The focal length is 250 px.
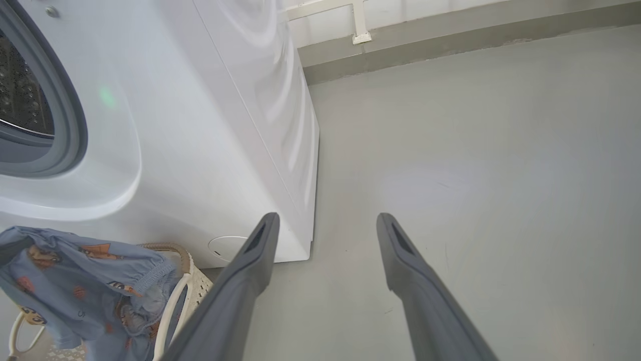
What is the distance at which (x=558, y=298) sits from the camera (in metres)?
0.313

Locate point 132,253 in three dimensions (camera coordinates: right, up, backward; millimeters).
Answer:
(-234, -94, -311)

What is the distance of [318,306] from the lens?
39.1 centimetres

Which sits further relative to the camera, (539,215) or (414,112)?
(414,112)

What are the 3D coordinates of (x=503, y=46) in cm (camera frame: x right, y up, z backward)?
(59.1, 42.3, -77.5)

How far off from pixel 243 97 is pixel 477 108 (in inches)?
23.00

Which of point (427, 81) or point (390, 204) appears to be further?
point (427, 81)

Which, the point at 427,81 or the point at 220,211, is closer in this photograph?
the point at 220,211

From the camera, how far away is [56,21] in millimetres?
178

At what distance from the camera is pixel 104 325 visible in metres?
0.300

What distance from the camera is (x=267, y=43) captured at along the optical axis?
39.1cm

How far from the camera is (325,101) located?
834mm

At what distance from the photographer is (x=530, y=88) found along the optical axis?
605 mm

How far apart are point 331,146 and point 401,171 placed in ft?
0.666

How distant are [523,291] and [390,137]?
398 millimetres

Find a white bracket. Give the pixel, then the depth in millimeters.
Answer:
(360,35), 897 millimeters

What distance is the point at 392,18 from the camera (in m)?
0.956

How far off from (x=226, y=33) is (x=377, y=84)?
0.647 m
